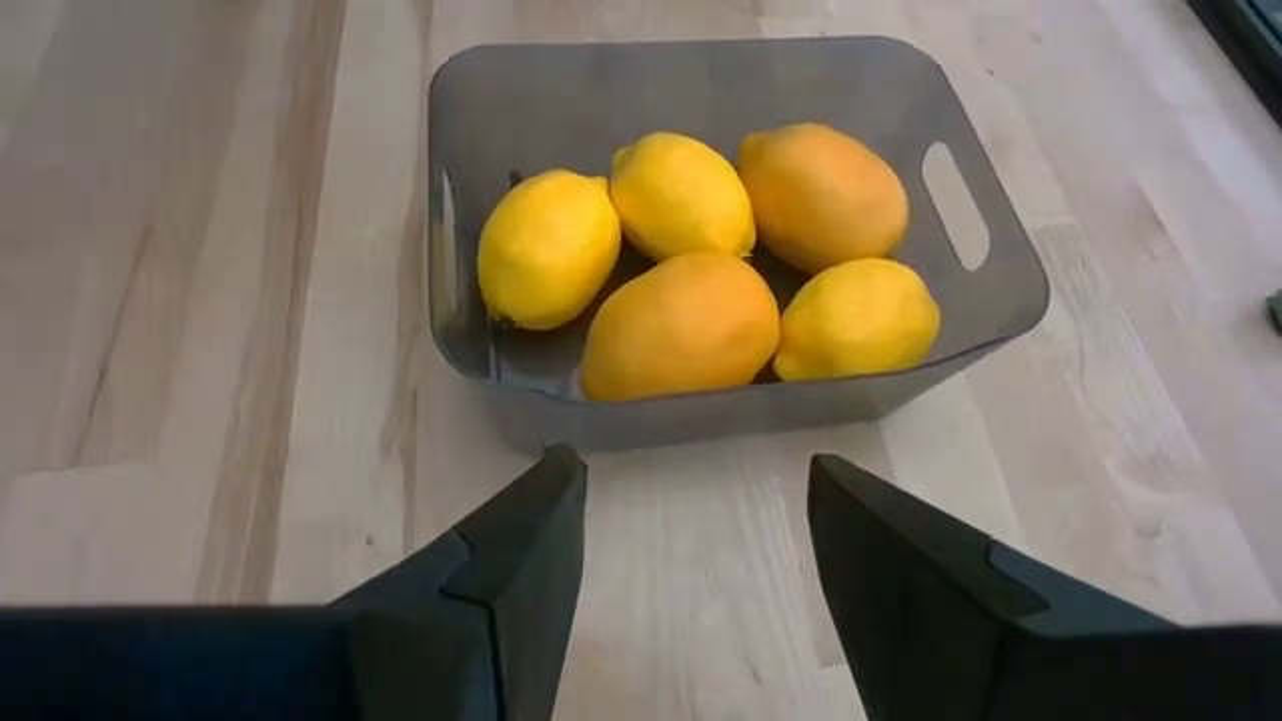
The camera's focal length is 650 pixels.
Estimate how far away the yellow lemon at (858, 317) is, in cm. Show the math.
Physical size: about 6.0 cm
Opposite edges: (781, 325), (939, 309)
Size in the image = sqrt((939 - 781)^2 + (325 - 309)^2) = 159 px
Depth = focal length * physical size / size in the image = 650 * 6.0 / 159 = 24.5 cm
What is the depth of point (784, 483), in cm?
25.5
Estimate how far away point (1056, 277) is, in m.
0.314
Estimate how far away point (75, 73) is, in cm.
32.1
